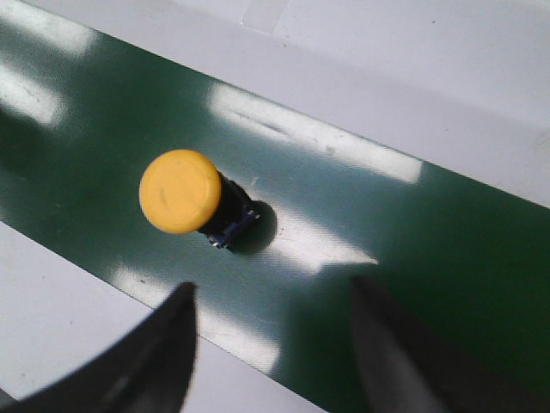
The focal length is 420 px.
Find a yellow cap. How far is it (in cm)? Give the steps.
Position in the image: (180, 187)
Edges: (139, 191), (221, 191)
Span in pixels = 221 − 139 = 82 px
True span ≈ 3.3 cm
Distance from the camera = focal length × true span / span in pixels = 420 × 3.3 / 82 = 16.9 cm
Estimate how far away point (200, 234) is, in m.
0.26
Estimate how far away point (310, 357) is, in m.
0.23
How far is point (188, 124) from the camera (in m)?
0.28
